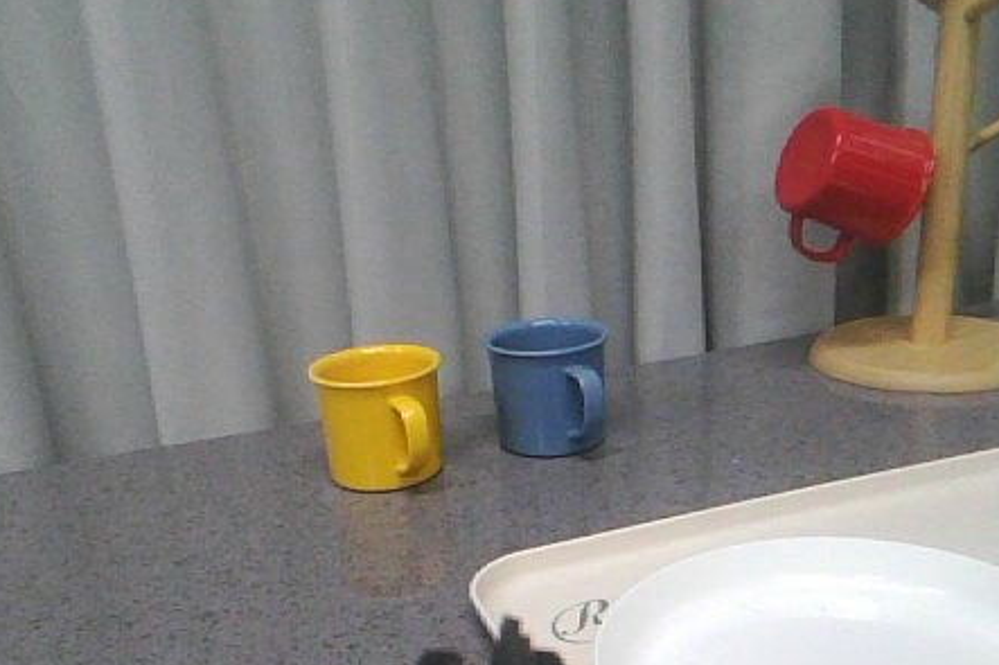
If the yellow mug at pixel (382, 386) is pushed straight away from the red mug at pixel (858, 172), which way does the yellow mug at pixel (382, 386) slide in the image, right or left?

left

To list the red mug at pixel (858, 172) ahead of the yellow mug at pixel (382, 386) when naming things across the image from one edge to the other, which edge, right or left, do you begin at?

right

